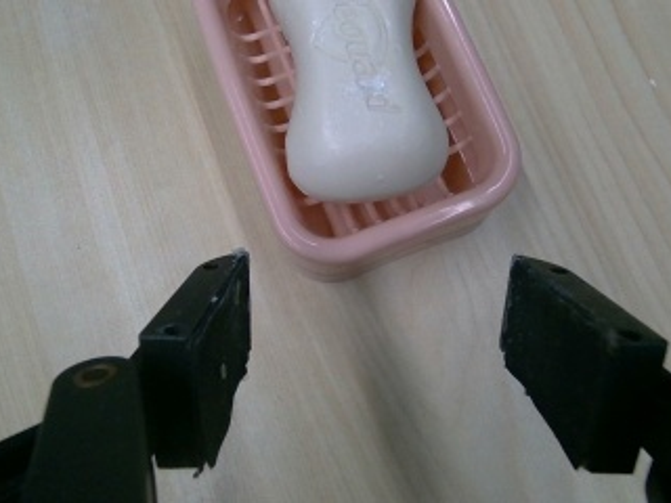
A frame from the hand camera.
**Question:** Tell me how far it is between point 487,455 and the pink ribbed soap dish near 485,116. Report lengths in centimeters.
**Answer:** around 11.9 centimeters

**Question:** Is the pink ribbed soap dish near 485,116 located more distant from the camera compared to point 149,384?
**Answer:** yes

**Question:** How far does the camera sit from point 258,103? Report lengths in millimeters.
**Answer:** around 160 millimeters

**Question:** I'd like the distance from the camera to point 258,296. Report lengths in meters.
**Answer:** around 0.171 meters

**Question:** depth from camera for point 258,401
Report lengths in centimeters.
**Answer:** around 16.5 centimeters

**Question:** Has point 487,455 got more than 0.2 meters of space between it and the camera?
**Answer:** no

